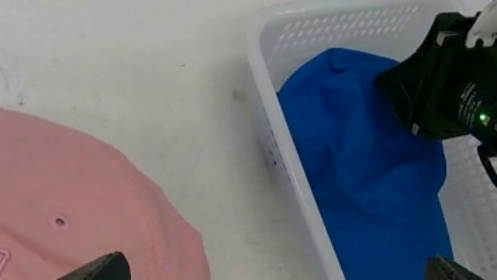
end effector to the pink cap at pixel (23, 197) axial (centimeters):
5.7
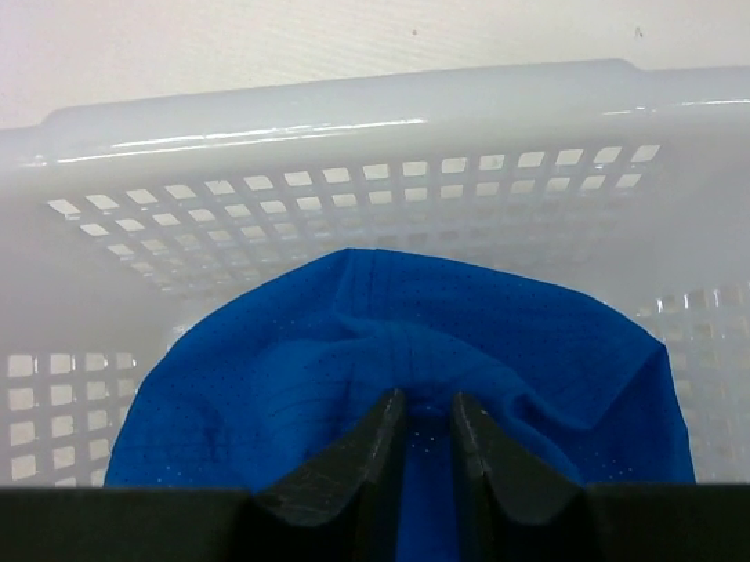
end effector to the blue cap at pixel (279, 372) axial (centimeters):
1.4
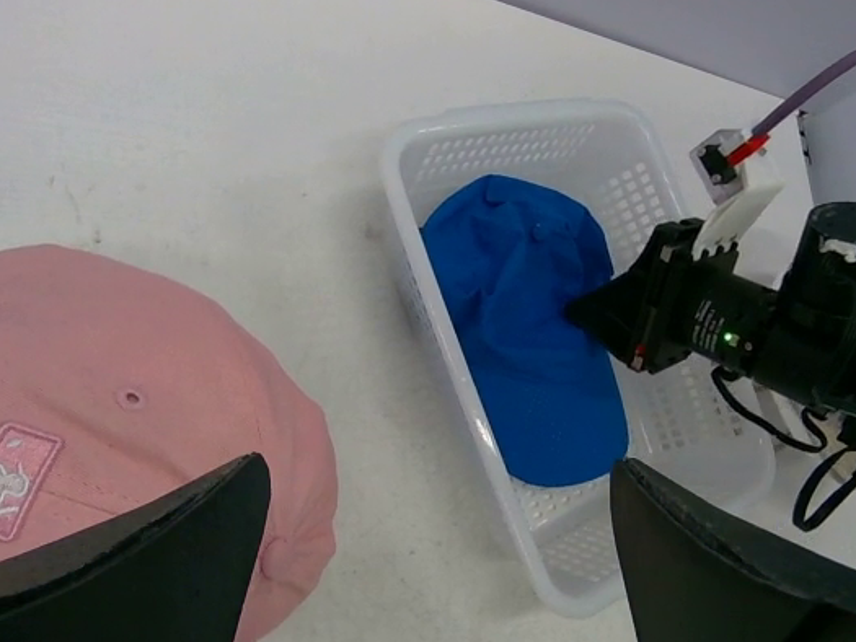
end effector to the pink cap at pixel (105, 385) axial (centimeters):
3.8
